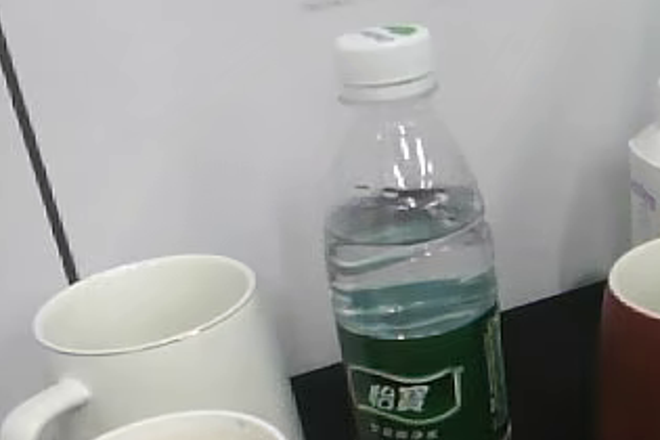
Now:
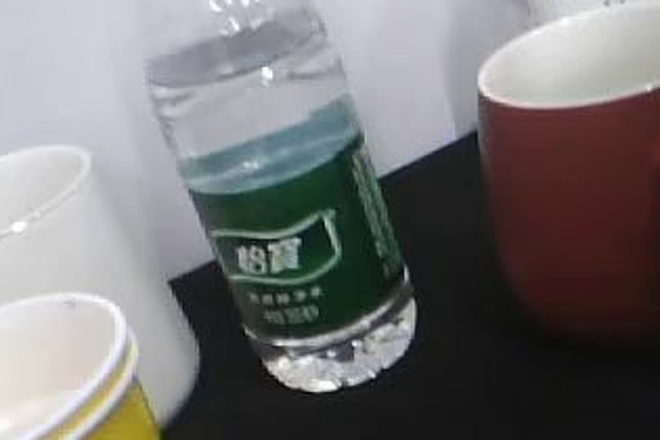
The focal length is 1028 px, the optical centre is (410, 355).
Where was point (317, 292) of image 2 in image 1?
[433, 434]
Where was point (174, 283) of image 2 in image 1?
[295, 383]
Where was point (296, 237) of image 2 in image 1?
[425, 385]
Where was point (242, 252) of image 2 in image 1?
[374, 388]
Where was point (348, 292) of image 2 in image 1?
[460, 439]
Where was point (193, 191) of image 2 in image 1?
[342, 329]
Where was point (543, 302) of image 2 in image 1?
out of view
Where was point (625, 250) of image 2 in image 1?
out of view
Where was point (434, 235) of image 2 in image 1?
[532, 386]
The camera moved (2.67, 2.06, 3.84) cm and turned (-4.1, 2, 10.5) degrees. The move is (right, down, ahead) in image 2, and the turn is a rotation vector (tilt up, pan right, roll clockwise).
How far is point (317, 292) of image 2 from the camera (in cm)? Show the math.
In image 1: (433, 434)
Lens distortion: small
With the camera's turn undone = (433, 434) rotated by (4.1, -2, -10.5) degrees = (405, 358)
Parallax in x = 405 - 317 = 88 px
Pixels from centre = 405 - 410 = -5 px
Depth = (focal length * move right - pixels from centre * move ahead) / parallax = (1028 * 2.67 - (-5) * 3.84) / 88 = (2744.76 - (-19.2)) / 88 = 2763.96 / 88 = 31.4 cm
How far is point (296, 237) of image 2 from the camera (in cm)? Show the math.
In image 1: (425, 385)
Lens distortion: small
With the camera's turn undone = (425, 385) rotated by (4.1, -2, -10.5) degrees = (388, 312)
Parallax in x = 388 - 296 = 92 px
Pixels from centre = 388 - 410 = -22 px
Depth = (focal length * move right - pixels from centre * move ahead) / parallax = (1028 * 2.67 - (-22) * 3.84) / 92 = (2744.76 - (-84.48)) / 92 = 2829.24 / 92 = 30.8 cm
